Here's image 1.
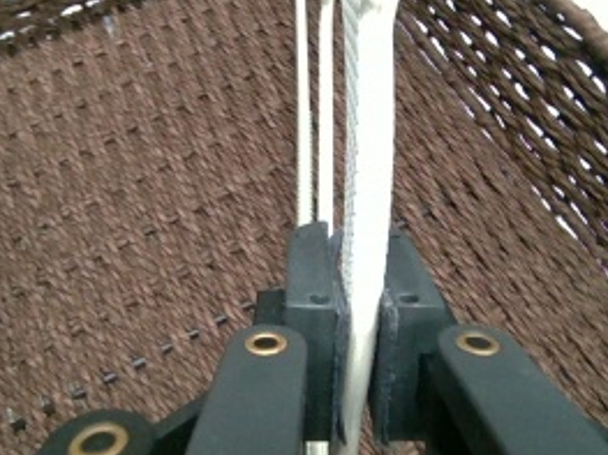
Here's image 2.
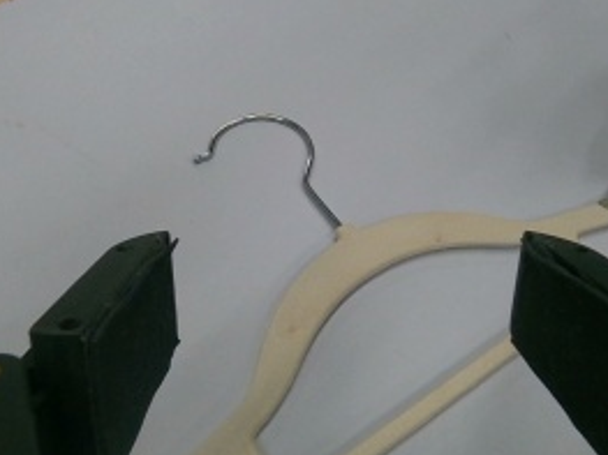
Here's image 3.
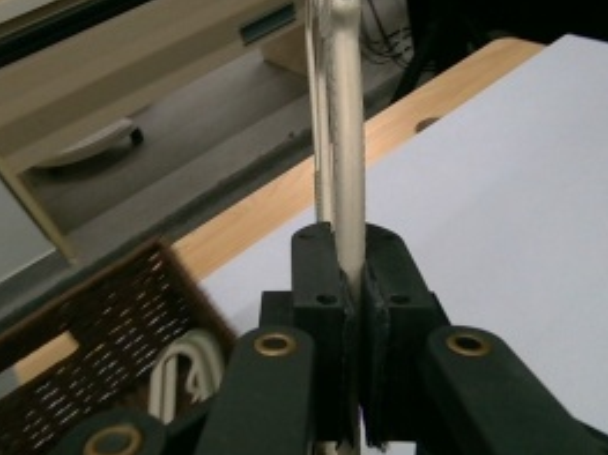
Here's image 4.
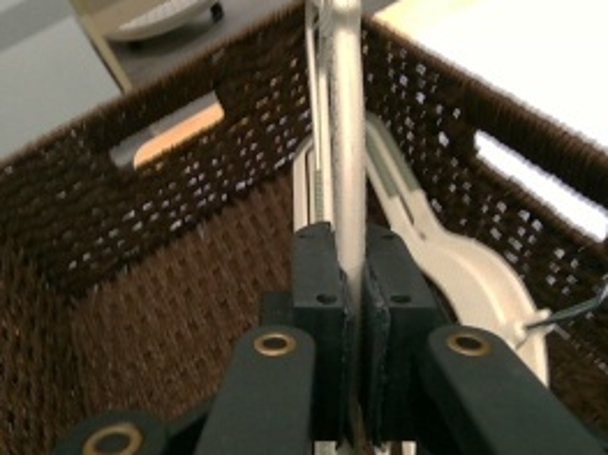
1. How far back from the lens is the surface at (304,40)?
~33.6 cm
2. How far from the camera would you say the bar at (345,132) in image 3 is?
~8.8 cm
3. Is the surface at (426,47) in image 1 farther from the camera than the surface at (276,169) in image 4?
no
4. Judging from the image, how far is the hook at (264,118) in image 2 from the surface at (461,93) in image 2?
~10.3 cm
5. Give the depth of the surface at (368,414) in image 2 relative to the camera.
~16.2 cm
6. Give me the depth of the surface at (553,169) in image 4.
~21.1 cm
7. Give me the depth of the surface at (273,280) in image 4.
~33.0 cm
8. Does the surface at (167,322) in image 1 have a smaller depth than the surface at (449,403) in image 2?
no
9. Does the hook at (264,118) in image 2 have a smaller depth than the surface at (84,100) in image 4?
yes
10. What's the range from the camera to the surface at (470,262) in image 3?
~44.8 cm
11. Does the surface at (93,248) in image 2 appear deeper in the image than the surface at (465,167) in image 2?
no
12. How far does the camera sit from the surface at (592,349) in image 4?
~25.3 cm
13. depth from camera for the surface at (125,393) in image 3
~41.0 cm
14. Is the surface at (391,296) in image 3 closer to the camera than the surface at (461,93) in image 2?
yes
